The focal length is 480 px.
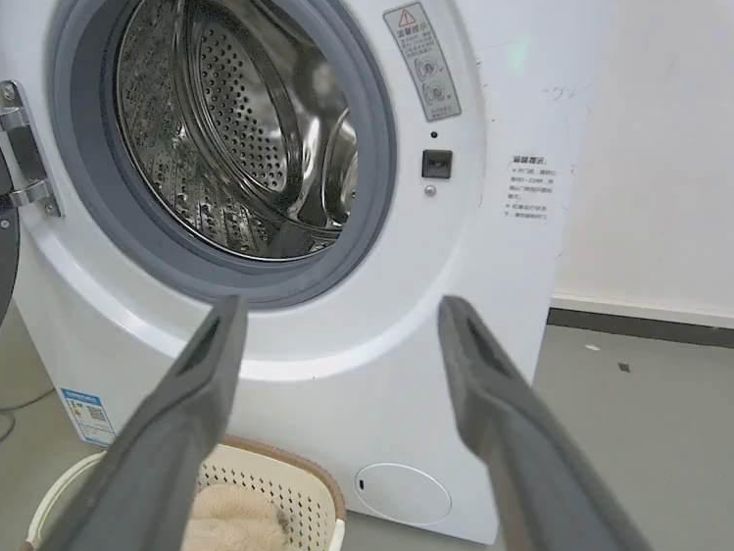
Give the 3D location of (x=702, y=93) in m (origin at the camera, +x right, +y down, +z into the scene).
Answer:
(0.473, -0.257, 0.702)

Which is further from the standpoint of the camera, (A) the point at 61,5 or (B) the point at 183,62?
(B) the point at 183,62

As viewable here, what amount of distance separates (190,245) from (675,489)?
0.711 meters

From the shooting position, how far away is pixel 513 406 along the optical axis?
3.19 inches

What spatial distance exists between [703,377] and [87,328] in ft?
3.158

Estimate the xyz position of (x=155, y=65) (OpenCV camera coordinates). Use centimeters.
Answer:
(-26.0, -25.9, 57.3)

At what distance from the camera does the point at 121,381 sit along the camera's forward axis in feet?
1.934

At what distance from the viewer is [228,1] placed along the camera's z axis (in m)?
0.641

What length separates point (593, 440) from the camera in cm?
73.1

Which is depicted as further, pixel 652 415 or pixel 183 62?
pixel 652 415

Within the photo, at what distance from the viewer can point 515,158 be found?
1.113 feet

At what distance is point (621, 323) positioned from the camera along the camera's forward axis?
919 mm

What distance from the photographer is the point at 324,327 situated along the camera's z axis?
1.575 ft

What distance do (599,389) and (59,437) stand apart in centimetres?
89.7

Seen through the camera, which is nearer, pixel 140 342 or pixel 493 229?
pixel 493 229

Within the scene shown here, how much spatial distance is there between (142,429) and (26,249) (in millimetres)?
568

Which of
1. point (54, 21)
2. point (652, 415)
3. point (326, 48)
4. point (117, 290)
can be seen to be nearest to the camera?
point (326, 48)

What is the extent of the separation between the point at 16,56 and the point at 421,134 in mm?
381

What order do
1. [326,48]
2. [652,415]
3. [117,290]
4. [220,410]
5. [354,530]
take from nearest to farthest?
[220,410] → [326,48] → [117,290] → [354,530] → [652,415]

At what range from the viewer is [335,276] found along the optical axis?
0.446 metres

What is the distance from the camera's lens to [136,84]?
0.521 meters

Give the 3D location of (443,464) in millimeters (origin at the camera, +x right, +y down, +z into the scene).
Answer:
(80, 201, 513)

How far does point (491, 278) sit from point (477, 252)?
26mm
